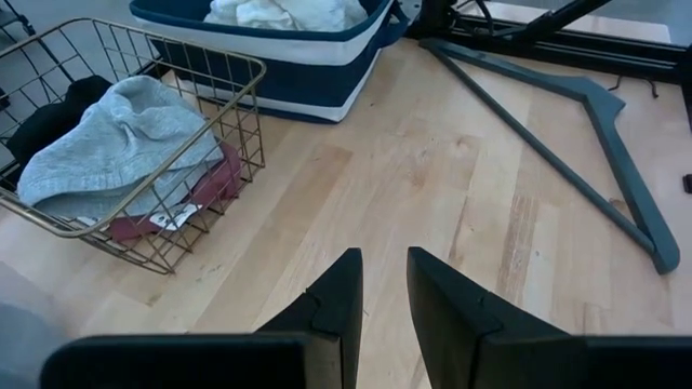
the light grey cloth @ 82,173 separation from fingertips	31 centimeters
side offset the maroon cloth @ 217,185	15 centimeters left
claw alignment to the black cloth @ 54,119	31 centimeters left and 1 centimeter up
the maroon cloth @ 217,185 distance from lens	37 centimeters
tool tip to the black cloth @ 54,119 along axis	26 centimeters
